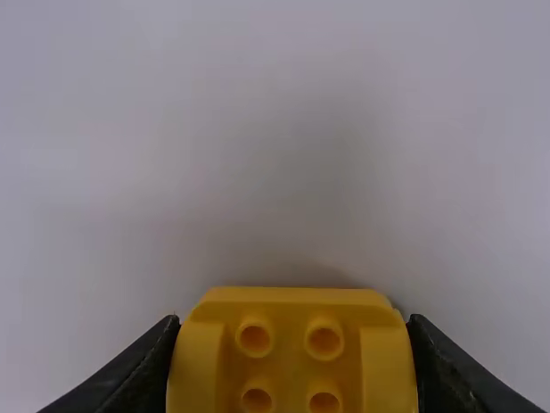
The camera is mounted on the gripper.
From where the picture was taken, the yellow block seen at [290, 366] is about three inches away.
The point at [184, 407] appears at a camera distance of three inches.
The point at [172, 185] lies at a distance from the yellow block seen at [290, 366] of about two inches.
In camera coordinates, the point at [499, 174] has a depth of three inches.
